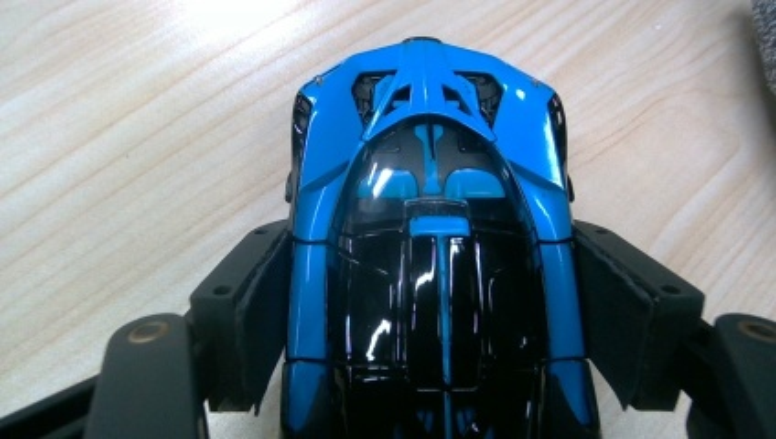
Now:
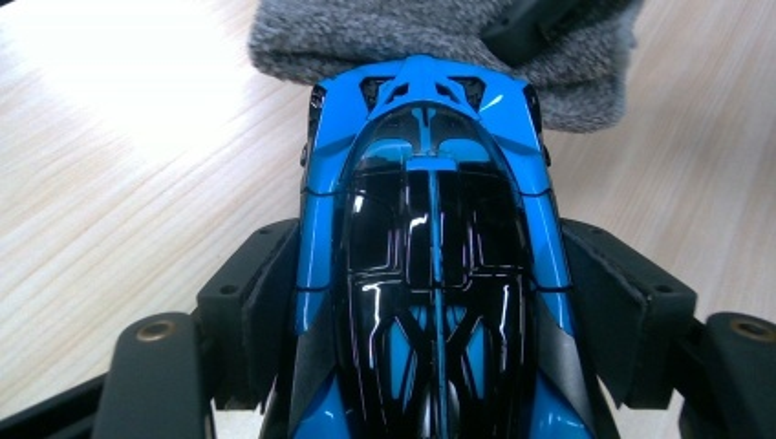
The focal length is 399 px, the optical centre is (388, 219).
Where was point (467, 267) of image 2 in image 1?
moved
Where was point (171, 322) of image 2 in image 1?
on the gripper
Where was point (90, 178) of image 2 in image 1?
[122, 43]
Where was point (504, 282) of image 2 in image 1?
moved
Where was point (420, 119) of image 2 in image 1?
moved
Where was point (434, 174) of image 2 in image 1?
moved
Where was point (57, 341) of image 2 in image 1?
[55, 307]
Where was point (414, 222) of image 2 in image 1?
moved
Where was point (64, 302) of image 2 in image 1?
[70, 244]
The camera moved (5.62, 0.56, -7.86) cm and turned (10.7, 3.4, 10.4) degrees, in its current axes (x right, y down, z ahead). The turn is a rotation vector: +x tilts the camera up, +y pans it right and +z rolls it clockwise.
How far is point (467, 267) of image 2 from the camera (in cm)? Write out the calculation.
Same point in image 1: it moved, so can't triangulate
Estimated depth ≈ 7.8 cm
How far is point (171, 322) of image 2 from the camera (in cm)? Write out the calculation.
Same point in image 1: it moves with the camera, so can't triangulate
Estimated depth ≈ 6.4 cm
